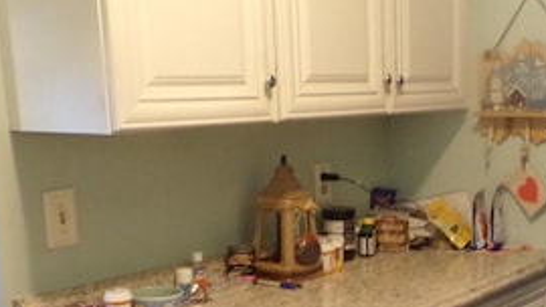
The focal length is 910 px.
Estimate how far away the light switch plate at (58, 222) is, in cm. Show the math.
Opposite edges: (58, 189), (63, 248)
Real size ~ 13.1 cm
Size in the image = sqrt((63 - 58)**2 + (248 - 189)**2) = 59 px
Depth = focal length * real size / size in the image = 910 * 13.1 / 59 = 202.1 cm
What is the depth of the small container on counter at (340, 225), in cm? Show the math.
Opposite edges: (345, 205), (345, 260)
Real size ~ 16.0 cm
Size in the image = 260 - 205 = 55 px
Depth = focal length * real size / size in the image = 910 * 16.0 / 55 = 264.7 cm
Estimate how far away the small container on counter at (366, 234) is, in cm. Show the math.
Opposite edges: (366, 216), (368, 257)
Real size ~ 12.0 cm
Size in the image = sqrt((368 - 366)**2 + (257 - 216)**2) = 41 px
Depth = focal length * real size / size in the image = 910 * 12.0 / 41 = 266.3 cm
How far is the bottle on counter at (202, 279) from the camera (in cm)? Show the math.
Opposite edges: (201, 250), (200, 302)
Real size ~ 12.5 cm
Size in the image = sqrt((201 - 200)**2 + (302 - 250)**2) = 52 px
Depth = focal length * real size / size in the image = 910 * 12.5 / 52 = 218.8 cm
